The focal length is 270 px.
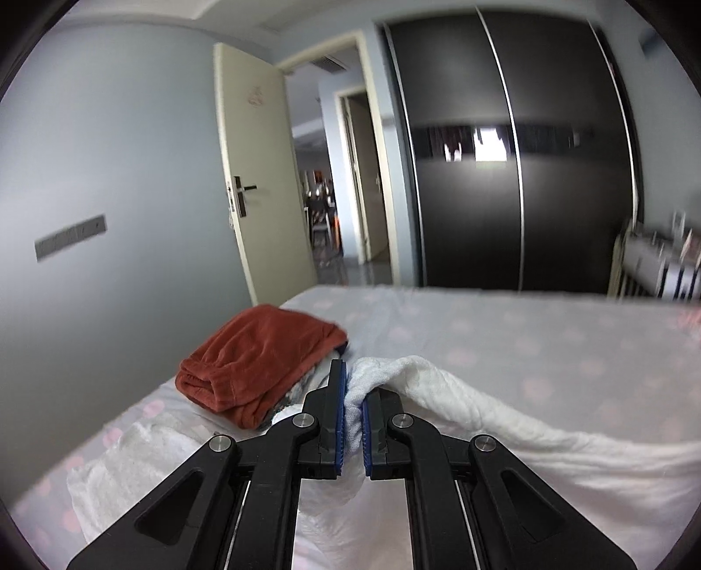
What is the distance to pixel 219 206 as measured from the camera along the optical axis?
1.413m

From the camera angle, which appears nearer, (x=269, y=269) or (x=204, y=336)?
(x=204, y=336)

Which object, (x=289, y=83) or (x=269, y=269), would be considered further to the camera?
(x=289, y=83)

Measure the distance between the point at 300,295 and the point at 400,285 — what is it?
103.6 cm

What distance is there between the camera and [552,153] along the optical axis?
1146mm

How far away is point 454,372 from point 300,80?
11.183 ft

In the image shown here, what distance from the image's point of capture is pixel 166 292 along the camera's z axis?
121.0 cm

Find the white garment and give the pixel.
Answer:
(504, 434)

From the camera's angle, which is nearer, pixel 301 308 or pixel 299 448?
pixel 299 448

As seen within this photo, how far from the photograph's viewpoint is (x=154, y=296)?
1145 millimetres

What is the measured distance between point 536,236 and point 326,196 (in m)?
3.437

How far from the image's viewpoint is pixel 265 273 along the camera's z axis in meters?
1.711

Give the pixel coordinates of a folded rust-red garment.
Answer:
[258, 359]

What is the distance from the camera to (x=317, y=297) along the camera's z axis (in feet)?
3.459

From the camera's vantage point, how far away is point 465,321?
2.328ft

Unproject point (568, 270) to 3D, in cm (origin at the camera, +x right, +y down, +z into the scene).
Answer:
(143.5, -16.9, 134.1)

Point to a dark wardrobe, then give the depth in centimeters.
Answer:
(516, 176), 133.6 centimeters

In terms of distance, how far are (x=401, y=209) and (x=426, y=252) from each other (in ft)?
1.162

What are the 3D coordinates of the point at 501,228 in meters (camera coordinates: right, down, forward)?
(0.983, -0.443, 1.515)

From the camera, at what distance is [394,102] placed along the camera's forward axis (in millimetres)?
1484
